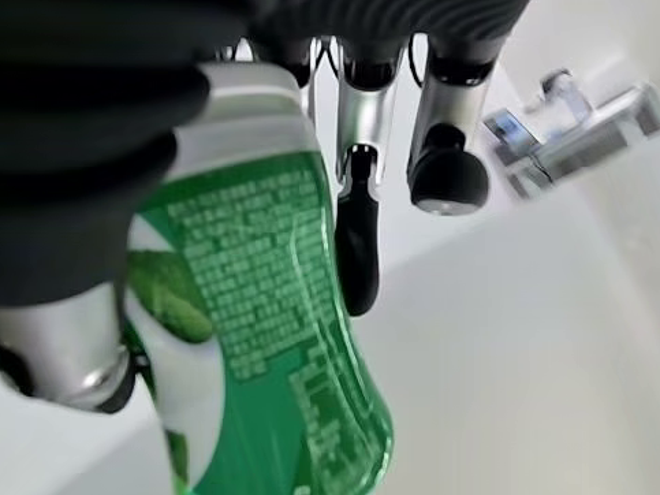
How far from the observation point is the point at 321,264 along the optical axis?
0.094 metres

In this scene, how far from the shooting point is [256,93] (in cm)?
8.5

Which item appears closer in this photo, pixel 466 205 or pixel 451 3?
pixel 451 3

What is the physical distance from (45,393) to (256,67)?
7.2 cm

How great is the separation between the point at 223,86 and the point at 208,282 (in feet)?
0.124

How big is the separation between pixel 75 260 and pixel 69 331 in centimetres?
1.5

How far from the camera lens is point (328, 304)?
0.315 ft

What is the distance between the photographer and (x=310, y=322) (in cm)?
9.4

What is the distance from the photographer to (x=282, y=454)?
3.75 inches

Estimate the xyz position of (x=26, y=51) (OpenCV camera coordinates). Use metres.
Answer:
(-0.033, -0.021, 0.046)

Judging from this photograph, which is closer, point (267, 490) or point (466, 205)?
point (267, 490)

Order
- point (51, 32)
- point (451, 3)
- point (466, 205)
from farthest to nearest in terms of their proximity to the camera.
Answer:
point (466, 205), point (451, 3), point (51, 32)

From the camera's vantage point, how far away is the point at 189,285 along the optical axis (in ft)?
0.283

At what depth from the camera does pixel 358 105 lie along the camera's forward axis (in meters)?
0.139

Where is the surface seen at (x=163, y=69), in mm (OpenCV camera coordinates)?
(-21, -23, 55)

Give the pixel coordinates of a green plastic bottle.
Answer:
(268,357)

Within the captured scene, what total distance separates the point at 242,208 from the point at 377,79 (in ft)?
0.240

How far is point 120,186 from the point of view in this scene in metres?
0.059
